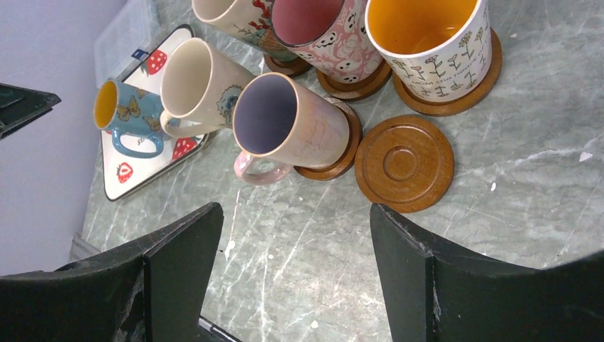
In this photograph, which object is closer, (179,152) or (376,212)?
(376,212)

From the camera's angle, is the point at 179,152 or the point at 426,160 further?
the point at 179,152

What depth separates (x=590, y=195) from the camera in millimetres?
263

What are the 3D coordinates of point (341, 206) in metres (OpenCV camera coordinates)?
(0.043, 0.046, 0.388)

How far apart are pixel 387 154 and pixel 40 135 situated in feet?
2.496

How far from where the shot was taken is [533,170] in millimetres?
286

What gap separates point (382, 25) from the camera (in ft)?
0.886

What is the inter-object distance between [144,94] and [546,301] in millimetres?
597

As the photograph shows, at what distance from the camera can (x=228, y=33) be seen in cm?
36.2

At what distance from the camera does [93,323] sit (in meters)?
0.061

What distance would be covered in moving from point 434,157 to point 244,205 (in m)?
0.283

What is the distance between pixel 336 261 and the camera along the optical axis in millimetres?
383

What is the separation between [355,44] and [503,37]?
15.1 cm

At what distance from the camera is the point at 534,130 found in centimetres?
29.0

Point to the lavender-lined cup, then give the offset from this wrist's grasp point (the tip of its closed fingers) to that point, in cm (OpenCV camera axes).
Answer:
[285,121], offset (-2.2, -7.9, 24.1)

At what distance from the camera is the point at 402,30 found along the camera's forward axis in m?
0.303

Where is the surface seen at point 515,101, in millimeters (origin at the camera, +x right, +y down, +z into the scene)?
(204, -67, 300)

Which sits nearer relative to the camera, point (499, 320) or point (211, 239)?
point (499, 320)
